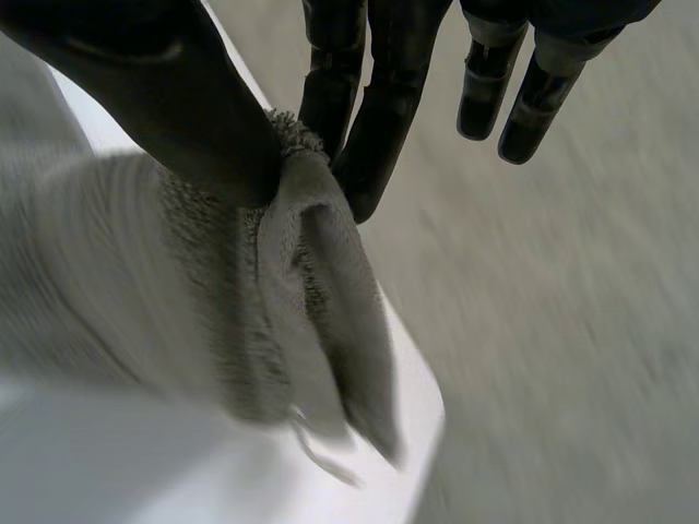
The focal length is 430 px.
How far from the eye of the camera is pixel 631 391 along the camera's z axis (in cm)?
52.5

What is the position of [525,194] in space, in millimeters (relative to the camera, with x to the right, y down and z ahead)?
(224, -79, 534)

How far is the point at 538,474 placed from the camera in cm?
58.5

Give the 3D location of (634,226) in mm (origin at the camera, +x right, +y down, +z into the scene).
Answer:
(335, -37, 495)

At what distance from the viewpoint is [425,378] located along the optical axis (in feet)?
1.920

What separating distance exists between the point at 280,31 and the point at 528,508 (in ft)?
2.507

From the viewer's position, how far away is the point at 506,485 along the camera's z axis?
0.606 metres

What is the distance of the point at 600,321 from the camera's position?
0.525 meters

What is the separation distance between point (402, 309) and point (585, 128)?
0.324 meters

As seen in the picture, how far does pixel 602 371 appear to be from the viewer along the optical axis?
0.534 meters

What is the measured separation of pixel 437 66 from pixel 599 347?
0.407m

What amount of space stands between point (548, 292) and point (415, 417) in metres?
0.230

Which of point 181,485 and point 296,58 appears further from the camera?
point 296,58

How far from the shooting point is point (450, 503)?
0.646 metres

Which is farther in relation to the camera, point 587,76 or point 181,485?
point 587,76

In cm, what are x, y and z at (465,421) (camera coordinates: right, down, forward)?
(17.2, 23.5, 61.5)

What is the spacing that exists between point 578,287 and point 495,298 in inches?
3.92

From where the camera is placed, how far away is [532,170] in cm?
52.6

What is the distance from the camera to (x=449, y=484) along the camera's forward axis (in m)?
0.641

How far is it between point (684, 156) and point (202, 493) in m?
0.573
